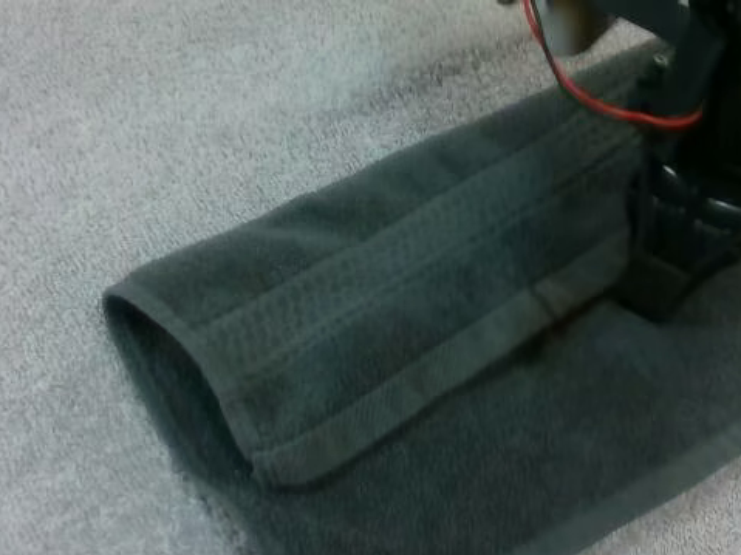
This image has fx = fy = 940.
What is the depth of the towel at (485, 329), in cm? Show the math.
Actual size ≈ 14.2 cm
Edge pixels: (386, 159), (606, 534)
Size in the image = sqrt((606 - 386)^2 + (534 - 159)^2) = 435 px
Depth = focal length * actual size / size in the image = 940 * 14.2 / 435 = 30.7 cm
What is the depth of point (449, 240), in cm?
30.6
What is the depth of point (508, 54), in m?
0.354
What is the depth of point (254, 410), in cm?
27.7
